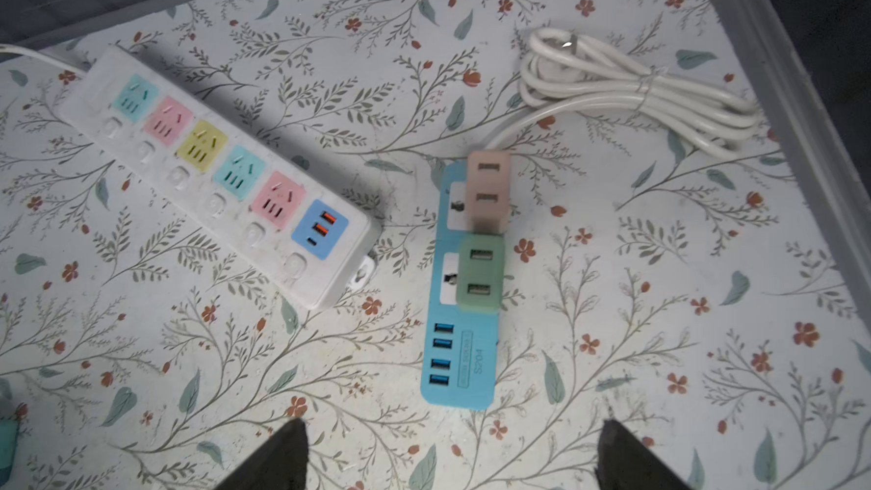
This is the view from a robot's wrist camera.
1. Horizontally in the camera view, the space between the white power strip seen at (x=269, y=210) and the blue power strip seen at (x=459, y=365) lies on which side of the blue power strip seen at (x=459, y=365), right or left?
left
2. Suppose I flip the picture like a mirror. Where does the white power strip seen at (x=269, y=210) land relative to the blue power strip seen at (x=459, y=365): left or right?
right
